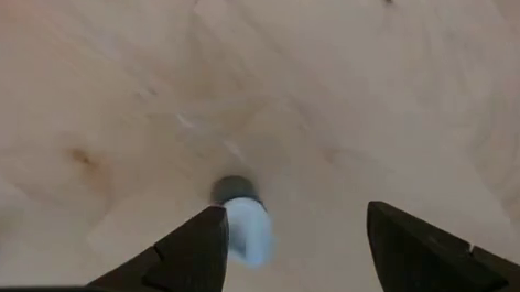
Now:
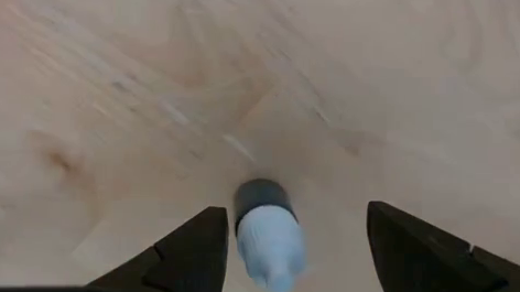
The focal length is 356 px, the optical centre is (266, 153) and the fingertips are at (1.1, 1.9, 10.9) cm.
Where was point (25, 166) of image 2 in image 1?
[51, 160]
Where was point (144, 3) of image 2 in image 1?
[165, 29]
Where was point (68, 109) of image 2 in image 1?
[93, 114]
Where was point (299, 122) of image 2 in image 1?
[287, 133]
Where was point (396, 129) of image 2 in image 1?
[364, 142]
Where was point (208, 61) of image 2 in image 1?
[215, 79]
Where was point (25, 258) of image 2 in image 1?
[44, 240]
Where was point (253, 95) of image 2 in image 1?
[251, 109]
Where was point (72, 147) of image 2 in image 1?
[93, 145]
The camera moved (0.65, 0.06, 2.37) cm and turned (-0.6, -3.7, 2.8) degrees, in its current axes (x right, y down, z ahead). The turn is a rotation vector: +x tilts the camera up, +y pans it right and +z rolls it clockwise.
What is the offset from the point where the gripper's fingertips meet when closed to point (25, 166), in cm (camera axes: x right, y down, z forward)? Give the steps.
Match in image 1: (51, 160)
Lens distortion: small
Without the rotation = (51, 160) rotated by (0.6, 3.7, -2.8) degrees = (82, 166)
Disparity in x = 82 − 25 = 57 px
Pixels from centre = 82 − 266 = -184 px
Depth = (focal length × move right − pixels from centre × move ahead) ÷ disparity = (356 × 0.65 − (-184) × 2.37) ÷ 57 = (231.4 − (-436.08)) ÷ 57 = 667.48 ÷ 57 = 11.7 cm
Right of the camera = (x − centre x) × depth ÷ focal length = (25 − 266) × 11.7 ÷ 356 = -7.9 cm
Down from the camera = (y − centre y) × depth ÷ focal length = (166 − 153) × 11.7 ÷ 356 = 0.4 cm
From the fingertips = (right, down, depth) − fingertips = (-7.9, 0.4, 11.7) − (1.1, 1.9, 10.9) = (-9.0, -1.5, 0.8) cm
Would the fingertips close on that exact spot? no
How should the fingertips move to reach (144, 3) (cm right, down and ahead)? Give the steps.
Match in image 1: (165, 29)
Lens distortion: small
Without the rotation = (165, 29) rotated by (0.6, 3.7, -2.8) degrees = (183, 31)
Disparity in x = 183 − 144 = 39 px
Pixels from centre = 183 − 266 = -83 px
Depth = (focal length × move right − pixels from centre × move ahead) ÷ disparity = (356 × 0.65 − (-83) × 2.37) ÷ 39 = (231.4 − (-196.71)) ÷ 39 = 428.11 ÷ 39 = 11.0 cm
Right of the camera = (x − centre x) × depth ÷ focal length = (144 − 266) × 11.0 ÷ 356 = -3.8 cm
Down from the camera = (y − centre y) × depth ÷ focal length = (3 − 153) × 11.0 ÷ 356 = -4.6 cm
From the fingertips = (right, down, depth) − fingertips = (-3.8, -4.6, 11.0) − (1.1, 1.9, 10.9) = (-4.9, -6.5, 0.1) cm
Would the fingertips close on that exact spot? no
